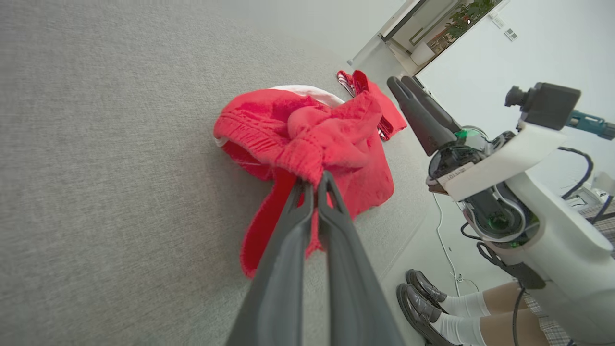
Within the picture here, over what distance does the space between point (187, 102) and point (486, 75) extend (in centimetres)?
393.2

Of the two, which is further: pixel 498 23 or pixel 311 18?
pixel 498 23

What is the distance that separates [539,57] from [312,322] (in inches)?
155.95

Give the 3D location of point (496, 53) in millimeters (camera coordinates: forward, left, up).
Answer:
(2934, -2429, 1444)

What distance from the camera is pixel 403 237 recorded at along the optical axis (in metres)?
0.365

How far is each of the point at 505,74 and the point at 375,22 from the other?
116.70 inches

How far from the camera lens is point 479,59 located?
10.003 feet

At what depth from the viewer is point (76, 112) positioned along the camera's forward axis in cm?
14.6

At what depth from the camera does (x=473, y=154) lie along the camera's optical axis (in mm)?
183

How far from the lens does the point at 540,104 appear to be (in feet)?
0.562

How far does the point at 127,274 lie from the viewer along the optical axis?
12.7 cm

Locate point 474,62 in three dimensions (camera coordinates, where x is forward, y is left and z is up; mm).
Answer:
(3083, -2238, 1381)

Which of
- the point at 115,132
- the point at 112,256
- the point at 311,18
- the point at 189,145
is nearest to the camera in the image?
the point at 112,256

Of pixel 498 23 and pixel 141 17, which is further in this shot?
pixel 498 23

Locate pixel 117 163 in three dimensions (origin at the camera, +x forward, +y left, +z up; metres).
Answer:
(0.148, 0.124, 0.001)

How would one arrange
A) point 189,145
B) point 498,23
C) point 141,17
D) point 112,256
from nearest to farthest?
point 112,256
point 189,145
point 141,17
point 498,23

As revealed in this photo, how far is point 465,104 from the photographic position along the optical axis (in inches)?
128.62

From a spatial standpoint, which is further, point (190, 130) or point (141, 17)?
point (141, 17)

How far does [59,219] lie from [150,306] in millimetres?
68

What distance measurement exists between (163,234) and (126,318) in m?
0.047

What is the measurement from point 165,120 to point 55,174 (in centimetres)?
7.7

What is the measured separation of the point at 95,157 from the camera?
0.465ft

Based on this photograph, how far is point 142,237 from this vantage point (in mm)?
139
